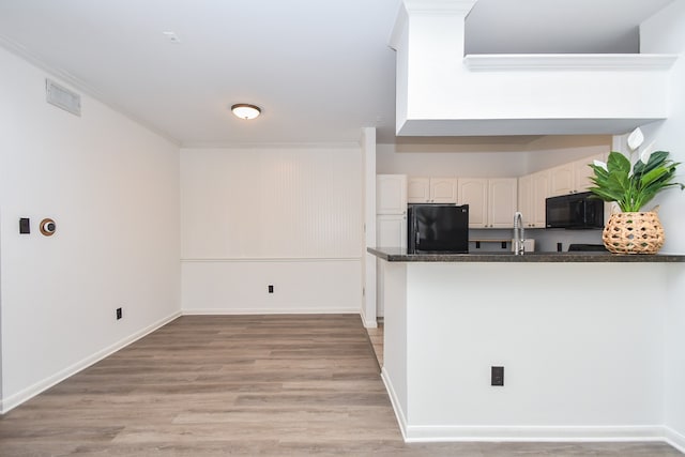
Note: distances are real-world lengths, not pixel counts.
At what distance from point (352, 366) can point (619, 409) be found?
6.00 ft

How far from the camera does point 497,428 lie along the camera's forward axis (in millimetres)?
1808

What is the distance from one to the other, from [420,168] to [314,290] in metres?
2.46

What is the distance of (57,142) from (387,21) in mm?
2741

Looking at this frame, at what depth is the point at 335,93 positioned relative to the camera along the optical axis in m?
2.89

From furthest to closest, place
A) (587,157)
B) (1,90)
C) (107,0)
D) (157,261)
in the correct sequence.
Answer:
1. (157,261)
2. (587,157)
3. (1,90)
4. (107,0)

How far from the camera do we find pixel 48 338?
2.41m

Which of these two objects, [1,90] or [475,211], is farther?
[475,211]

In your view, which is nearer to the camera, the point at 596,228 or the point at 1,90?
the point at 1,90

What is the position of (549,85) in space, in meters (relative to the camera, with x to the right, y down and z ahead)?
(1.19, -0.82, 1.77)

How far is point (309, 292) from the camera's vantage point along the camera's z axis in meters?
4.56

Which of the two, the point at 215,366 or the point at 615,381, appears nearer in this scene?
the point at 615,381

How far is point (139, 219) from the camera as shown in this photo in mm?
3582

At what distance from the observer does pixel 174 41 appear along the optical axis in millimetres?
2072

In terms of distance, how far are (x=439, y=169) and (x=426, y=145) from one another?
0.42m

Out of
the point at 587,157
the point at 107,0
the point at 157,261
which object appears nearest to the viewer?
the point at 107,0

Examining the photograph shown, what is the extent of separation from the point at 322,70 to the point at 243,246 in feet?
9.59

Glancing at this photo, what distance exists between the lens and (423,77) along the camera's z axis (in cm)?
176

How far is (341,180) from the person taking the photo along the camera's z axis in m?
4.55

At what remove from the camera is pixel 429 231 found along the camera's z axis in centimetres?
303

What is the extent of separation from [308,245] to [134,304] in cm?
223

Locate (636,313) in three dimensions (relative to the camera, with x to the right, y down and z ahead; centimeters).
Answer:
(171, 49, 179)

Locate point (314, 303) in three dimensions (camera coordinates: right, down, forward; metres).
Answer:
(-0.42, 1.11, 4.56)
